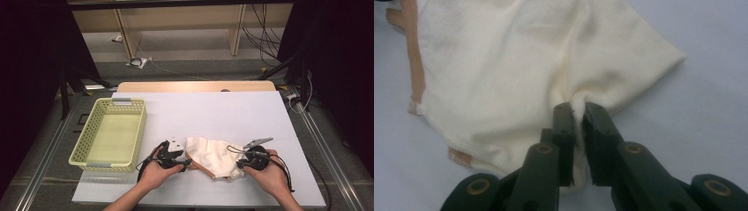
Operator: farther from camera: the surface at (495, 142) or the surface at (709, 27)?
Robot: The surface at (709, 27)
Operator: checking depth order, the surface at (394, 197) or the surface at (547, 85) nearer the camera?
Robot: The surface at (547, 85)
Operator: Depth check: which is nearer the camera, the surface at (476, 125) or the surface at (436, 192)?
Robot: The surface at (476, 125)
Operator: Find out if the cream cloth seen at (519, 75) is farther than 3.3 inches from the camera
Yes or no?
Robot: Yes
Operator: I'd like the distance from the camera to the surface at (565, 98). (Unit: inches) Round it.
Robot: 4 inches
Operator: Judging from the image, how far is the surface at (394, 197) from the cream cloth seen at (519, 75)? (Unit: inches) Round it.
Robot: 5 inches
